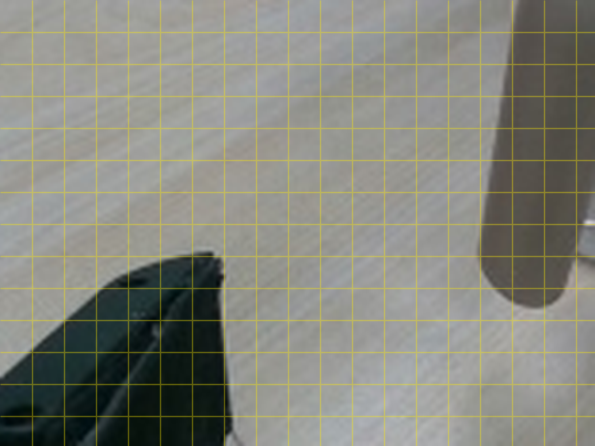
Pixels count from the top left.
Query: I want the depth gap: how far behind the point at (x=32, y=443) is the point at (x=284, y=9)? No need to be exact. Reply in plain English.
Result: The distance from the camera to the point at (x=284, y=9) exceeds that to the point at (x=32, y=443) by 7 inches.
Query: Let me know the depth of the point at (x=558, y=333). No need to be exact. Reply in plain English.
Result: From where the picture was taken, the point at (x=558, y=333) is about 7 inches away.
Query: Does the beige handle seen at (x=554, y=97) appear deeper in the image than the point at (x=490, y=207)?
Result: No
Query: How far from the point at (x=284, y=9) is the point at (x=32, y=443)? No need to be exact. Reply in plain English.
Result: In the real scene, the point at (x=32, y=443) and the point at (x=284, y=9) are separated by 8 inches, point to point.
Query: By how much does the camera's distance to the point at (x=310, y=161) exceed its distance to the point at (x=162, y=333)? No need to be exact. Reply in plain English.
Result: Depth-wise, the point at (x=310, y=161) exceeds the point at (x=162, y=333) by 5 inches.
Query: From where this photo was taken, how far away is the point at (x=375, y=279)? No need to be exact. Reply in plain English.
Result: The point at (x=375, y=279) is at a depth of 7 inches.
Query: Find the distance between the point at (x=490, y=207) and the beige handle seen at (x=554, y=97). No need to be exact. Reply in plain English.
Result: The estimated distance from the beige handle seen at (x=554, y=97) to the point at (x=490, y=207) is 1 inch.
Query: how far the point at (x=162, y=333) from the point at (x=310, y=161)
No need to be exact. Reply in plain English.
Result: The distance separating the point at (x=162, y=333) and the point at (x=310, y=161) is roughly 5 inches.
